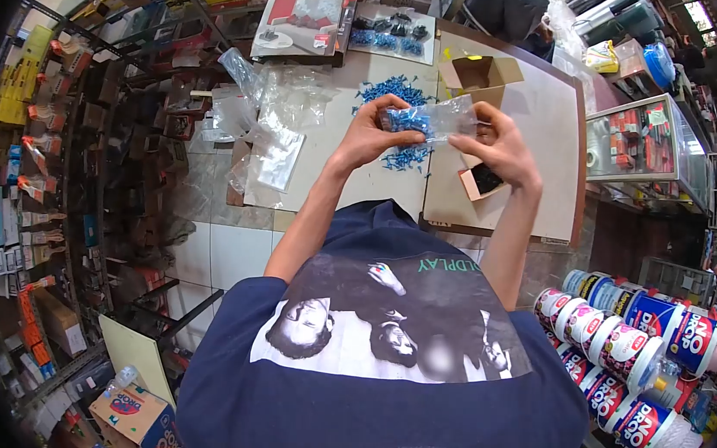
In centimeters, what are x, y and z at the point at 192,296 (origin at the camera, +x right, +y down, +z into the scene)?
(-110.9, 48.8, 147.6)

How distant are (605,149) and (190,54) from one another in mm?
2310

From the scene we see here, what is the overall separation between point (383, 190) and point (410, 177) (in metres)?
0.079

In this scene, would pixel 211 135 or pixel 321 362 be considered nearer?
pixel 321 362

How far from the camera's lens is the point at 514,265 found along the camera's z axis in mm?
326

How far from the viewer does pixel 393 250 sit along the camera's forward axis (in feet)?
1.186

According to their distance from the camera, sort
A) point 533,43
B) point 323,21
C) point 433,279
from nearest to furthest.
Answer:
point 433,279, point 323,21, point 533,43

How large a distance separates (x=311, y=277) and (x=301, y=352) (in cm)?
11.7

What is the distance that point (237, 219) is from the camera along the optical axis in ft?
4.585

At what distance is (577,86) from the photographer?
68.2 centimetres

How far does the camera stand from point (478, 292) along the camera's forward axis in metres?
0.283

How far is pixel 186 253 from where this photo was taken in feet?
4.803

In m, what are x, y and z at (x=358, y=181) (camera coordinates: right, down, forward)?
(-0.001, -0.109, 0.672)

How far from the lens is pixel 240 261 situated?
1.439 meters

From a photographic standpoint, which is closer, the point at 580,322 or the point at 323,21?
the point at 323,21

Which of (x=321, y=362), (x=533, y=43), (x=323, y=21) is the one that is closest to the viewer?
(x=321, y=362)

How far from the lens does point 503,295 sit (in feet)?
1.097

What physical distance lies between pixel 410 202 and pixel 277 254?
16.10 inches

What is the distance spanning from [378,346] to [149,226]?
5.661 ft

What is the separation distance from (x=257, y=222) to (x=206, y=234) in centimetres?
38.1

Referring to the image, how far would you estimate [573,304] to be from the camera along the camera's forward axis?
125.1 centimetres

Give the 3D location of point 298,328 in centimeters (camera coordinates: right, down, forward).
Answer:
(-5.4, 9.3, 22.0)
